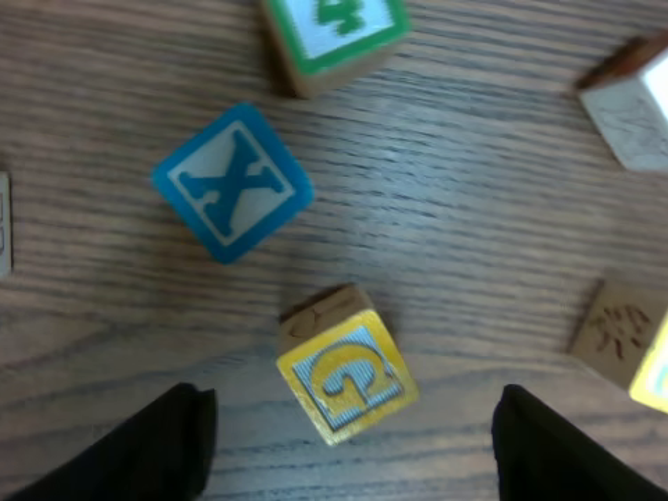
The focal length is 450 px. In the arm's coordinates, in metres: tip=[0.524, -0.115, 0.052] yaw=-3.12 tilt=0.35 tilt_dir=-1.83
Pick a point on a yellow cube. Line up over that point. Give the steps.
Yellow cube: at (341, 363)
Spot straight below the gripper: (325, 367)
Error right in the picture ≈ 0.004 m
Error up in the picture ≈ 0.001 m
Picture right, in the arm's axes = (cos(yaw), sin(yaw)) = (cos(-3.12), sin(-3.12)) = (-1.000, -0.022)
Picture up, in the arm's axes = (-sin(yaw), cos(yaw)) = (0.022, -1.000)
Move = error right * picture right + error up * picture up = 0.004 * (-1.000, -0.022) + 0.001 * (0.022, -1.000) = (-0.004, -0.001) m
New position = tip + move = (0.524, -0.115) + (-0.004, -0.001) = (0.520, -0.116) m
Length of the move = sqrt((-0.004)^2 + (-0.001)^2) = 0.004 m
Lined up before moving (within 0.02 m)? 0.004 < 0.02, so yes
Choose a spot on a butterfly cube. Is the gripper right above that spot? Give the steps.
Butterfly cube: at (657, 345)
Spot straight below the gripper: (325, 367)
Error right in the picture ≈ 0.094 m
Error up in the picture ≈ 0.004 m
Picture right, in the arm's axes = (cos(yaw), sin(yaw)) = (cos(-3.12), sin(-3.12)) = (-1.000, -0.022)
Picture up, in the arm's axes = (-sin(yaw), cos(yaw)) = (0.022, -1.000)
Move = error right * picture right + error up * picture up = 0.094 * (-1.000, -0.022) + 0.004 * (0.022, -1.000) = (-0.094, -0.006) m
New position = tip + move = (0.524, -0.115) + (-0.094, -0.006) = (0.430, -0.121) m
Length of the move = sqrt((-0.094)^2 + (-0.006)^2) = 0.094 m
Lined up (within 0.02 m)? 0.094 >= 0.02, so no
